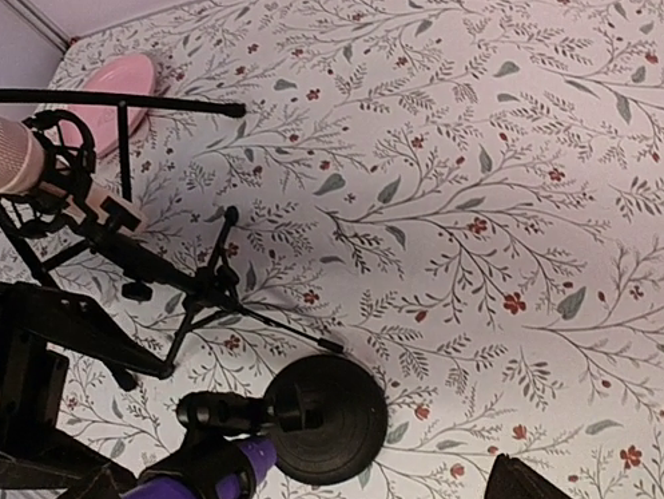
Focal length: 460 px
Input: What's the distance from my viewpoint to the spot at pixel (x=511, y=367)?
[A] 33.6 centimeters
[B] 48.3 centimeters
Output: [A] 33.6 centimeters
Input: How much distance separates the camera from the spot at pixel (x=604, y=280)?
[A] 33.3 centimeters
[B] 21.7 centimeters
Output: [A] 33.3 centimeters
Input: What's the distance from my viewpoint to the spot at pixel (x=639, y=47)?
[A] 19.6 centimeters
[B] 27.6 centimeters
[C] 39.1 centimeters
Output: [C] 39.1 centimeters
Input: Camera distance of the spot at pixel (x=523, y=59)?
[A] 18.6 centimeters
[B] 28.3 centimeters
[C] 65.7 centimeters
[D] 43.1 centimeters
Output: [D] 43.1 centimeters
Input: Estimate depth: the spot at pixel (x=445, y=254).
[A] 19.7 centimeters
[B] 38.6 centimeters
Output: [B] 38.6 centimeters
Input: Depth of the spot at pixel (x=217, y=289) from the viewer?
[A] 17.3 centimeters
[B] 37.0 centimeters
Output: [B] 37.0 centimeters
